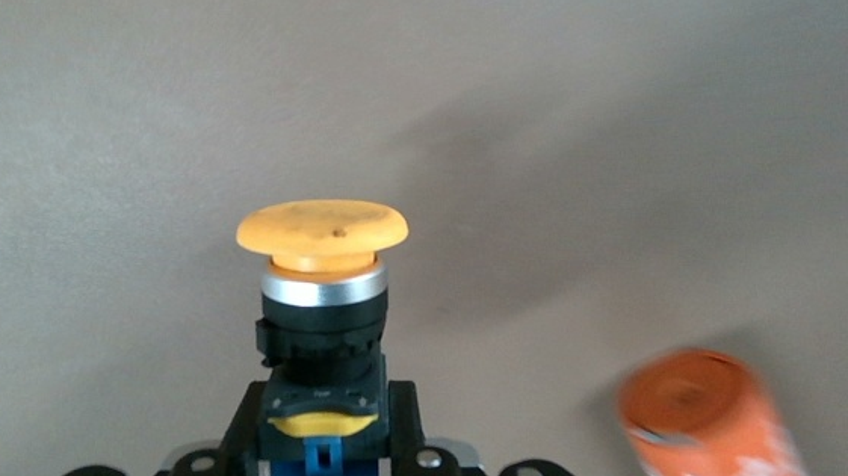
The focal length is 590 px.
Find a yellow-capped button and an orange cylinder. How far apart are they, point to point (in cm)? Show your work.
Yellow-capped button: pixel (309, 236), depth ~ 12.7 cm
Orange cylinder: pixel (708, 435), depth ~ 18.7 cm
Offset in the image plane ~ 14.0 cm
Depth offset = 18.7 - 12.7 = 6.0 cm
Straight-line distance = sqrt(offset in the image plane**2 + depth offset**2) = sqrt(14.0**2 + 6.0**2) = 15.2 cm
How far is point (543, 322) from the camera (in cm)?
21.7
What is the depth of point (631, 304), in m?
0.214
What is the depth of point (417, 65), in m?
0.197
